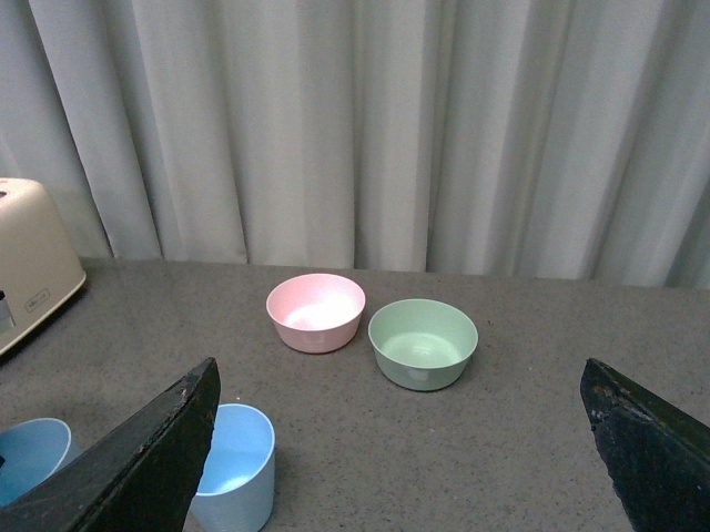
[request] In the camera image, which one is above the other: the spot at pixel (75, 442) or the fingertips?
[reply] the fingertips
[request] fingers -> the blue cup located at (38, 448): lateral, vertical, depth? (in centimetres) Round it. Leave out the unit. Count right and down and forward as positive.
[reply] [-25, 21, 14]
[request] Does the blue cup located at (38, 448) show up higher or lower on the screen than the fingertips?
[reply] lower
